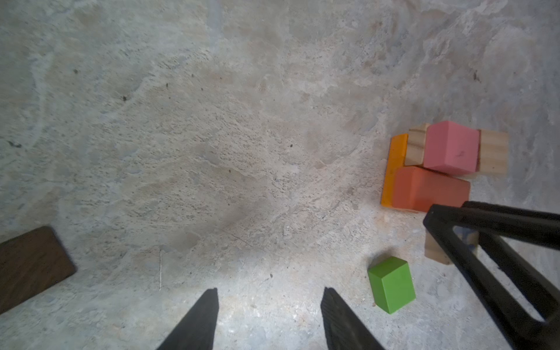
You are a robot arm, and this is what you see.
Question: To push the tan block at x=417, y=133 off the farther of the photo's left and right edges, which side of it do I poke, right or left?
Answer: right

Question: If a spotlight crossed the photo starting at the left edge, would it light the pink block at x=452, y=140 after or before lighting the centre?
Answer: after

